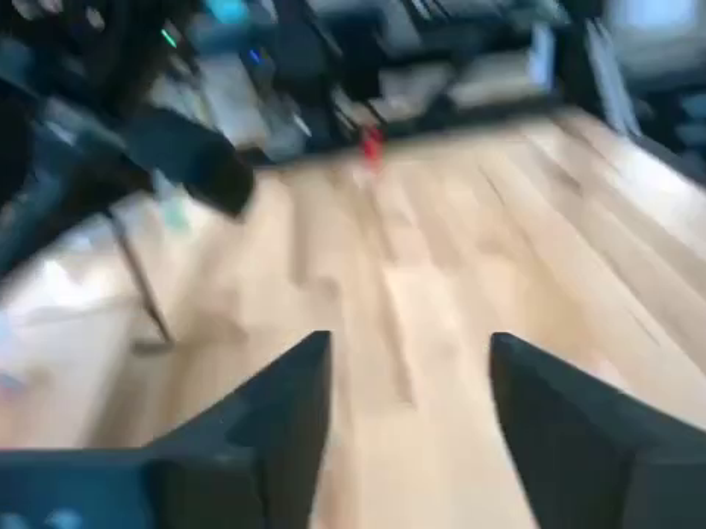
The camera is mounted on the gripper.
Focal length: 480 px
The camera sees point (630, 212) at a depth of 43.8 centimeters.
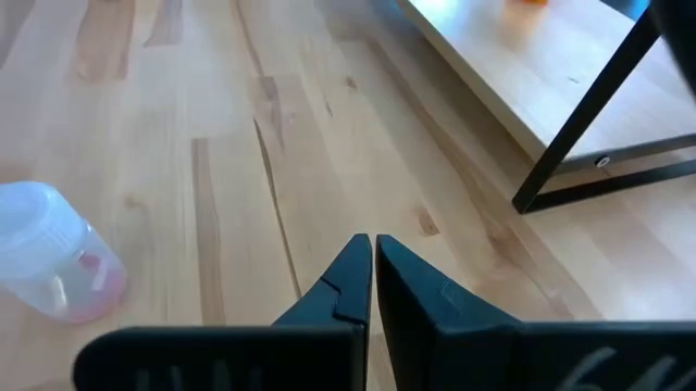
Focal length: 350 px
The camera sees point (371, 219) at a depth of 20.6 centimeters.
